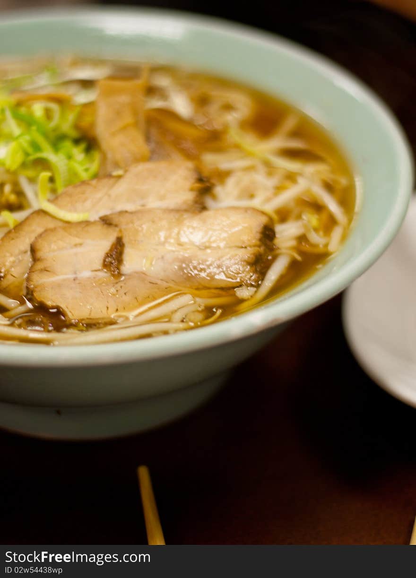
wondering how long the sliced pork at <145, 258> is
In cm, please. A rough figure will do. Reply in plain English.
The longest visible dimension of the sliced pork at <145, 258> is 8cm.
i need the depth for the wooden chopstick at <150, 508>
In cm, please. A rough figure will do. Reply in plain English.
The distance between the lens and the wooden chopstick at <150, 508> is 27cm.
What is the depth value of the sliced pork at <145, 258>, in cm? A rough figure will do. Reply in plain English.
From where the picture was taken, the sliced pork at <145, 258> is about 29cm away.
